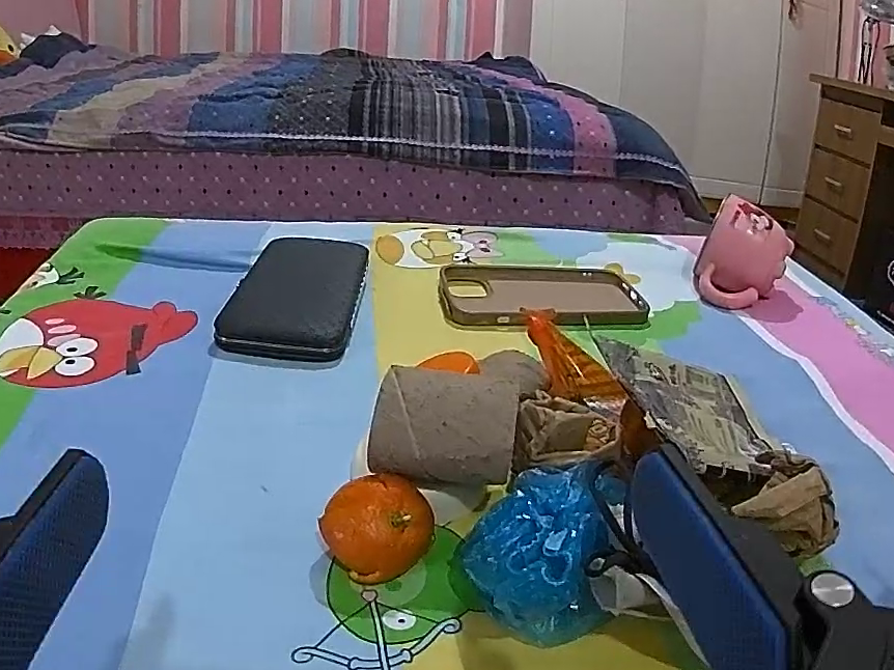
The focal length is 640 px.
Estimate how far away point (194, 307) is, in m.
0.429
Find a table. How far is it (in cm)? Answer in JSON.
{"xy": [201, 509], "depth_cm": 25.2}
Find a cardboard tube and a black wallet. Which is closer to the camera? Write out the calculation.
Cardboard tube: at (447, 439), depth ≈ 23.1 cm
Black wallet: at (295, 297), depth ≈ 41.8 cm
Compare the depths: 23.1 < 41.8
Answer: cardboard tube
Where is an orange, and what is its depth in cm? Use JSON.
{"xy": [378, 527], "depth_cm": 21.6}
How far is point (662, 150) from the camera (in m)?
1.203
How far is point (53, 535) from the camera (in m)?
0.085
